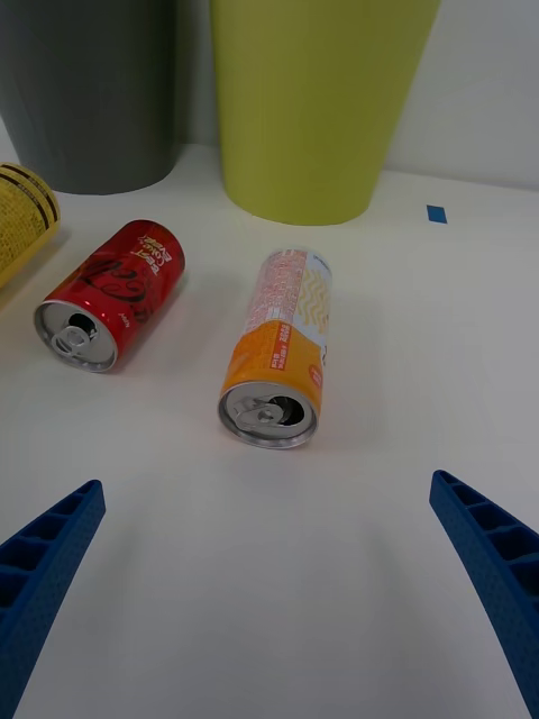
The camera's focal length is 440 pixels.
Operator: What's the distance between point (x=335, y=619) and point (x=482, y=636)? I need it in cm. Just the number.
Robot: 6.3
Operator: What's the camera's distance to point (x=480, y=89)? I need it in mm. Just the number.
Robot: 464
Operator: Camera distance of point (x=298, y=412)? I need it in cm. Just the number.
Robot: 22.7
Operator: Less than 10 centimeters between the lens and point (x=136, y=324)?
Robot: No
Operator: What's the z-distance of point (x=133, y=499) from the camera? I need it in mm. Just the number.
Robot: 216
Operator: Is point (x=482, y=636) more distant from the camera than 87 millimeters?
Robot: Yes
